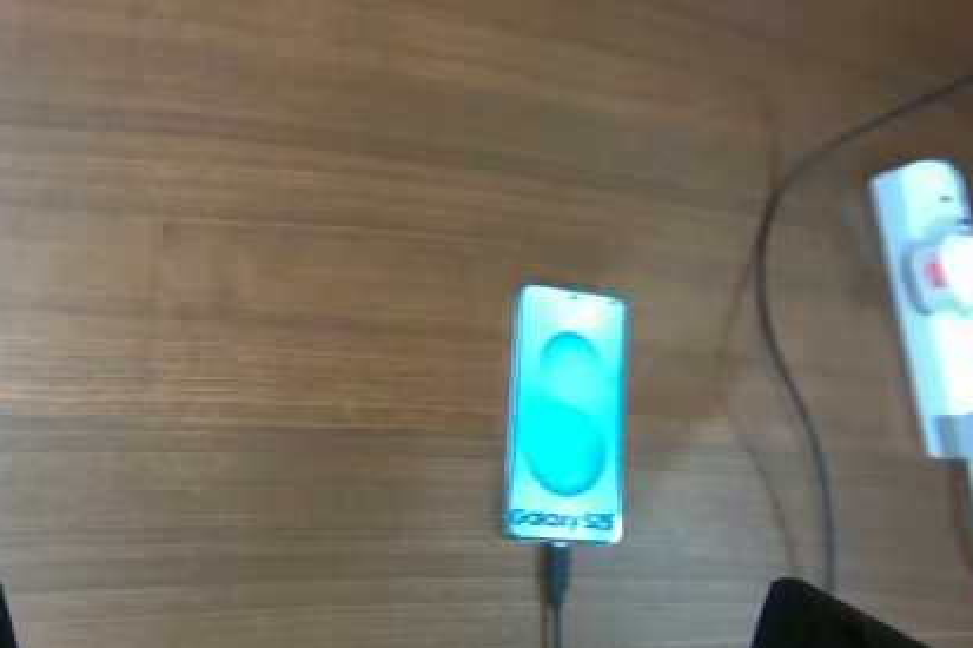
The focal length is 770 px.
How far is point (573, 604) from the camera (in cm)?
43.3
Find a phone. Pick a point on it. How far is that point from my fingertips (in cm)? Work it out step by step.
Where the fingertips would meet: at (382, 620), depth ≈ 9.5 cm
Phone: at (564, 458), depth ≈ 43.5 cm
Forward = object depth - fingertip depth = 43.5 - 9.5 = 34.0 cm
Right of the fingertips ≈ 10.0 cm
Down from the fingertips ≈ 2.8 cm
Total distance = √(forward² + right² + down²) = √(34.0² + 10.0² + 2.8²) = 35.6 cm
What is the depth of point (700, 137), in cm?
50.5
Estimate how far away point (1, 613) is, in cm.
9.2
